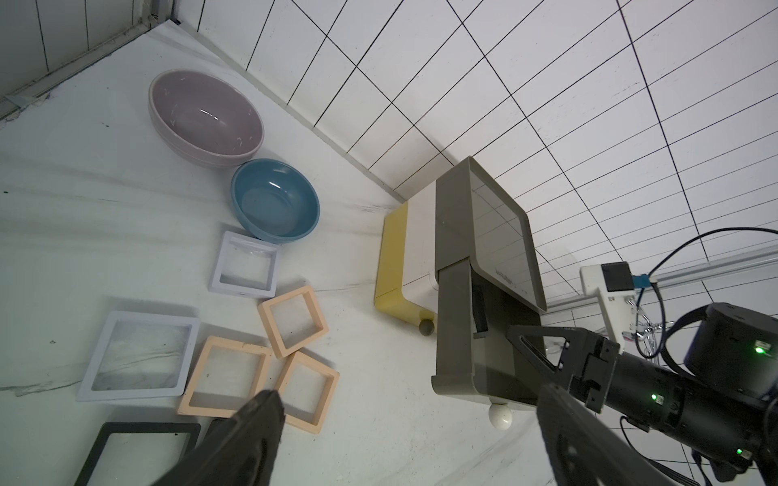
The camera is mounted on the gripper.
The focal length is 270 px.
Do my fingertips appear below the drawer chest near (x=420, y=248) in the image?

yes

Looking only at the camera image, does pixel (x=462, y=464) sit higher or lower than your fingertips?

lower

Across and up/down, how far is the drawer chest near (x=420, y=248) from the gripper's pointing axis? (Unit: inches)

1.3 inches right / 4.6 inches down

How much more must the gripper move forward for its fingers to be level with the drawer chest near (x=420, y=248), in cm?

~32.6 centimetres

